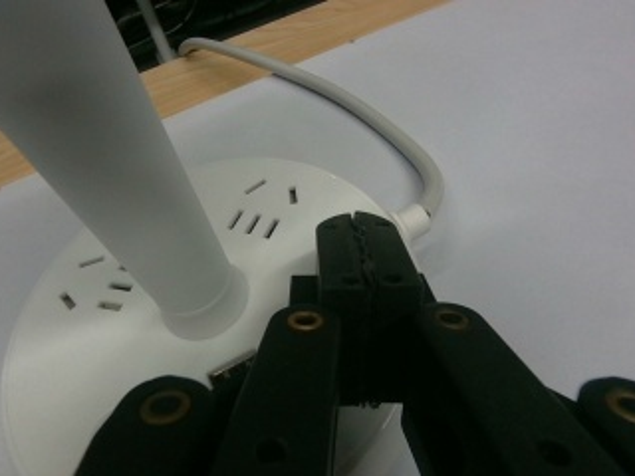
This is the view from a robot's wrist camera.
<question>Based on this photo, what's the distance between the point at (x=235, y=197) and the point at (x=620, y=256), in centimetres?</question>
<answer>12.8 centimetres.</answer>
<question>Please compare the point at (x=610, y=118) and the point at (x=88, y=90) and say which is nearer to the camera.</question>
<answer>The point at (x=88, y=90).</answer>
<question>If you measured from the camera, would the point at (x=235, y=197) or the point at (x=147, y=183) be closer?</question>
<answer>The point at (x=147, y=183).</answer>
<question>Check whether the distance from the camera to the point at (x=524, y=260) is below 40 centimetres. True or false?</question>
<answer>True.</answer>
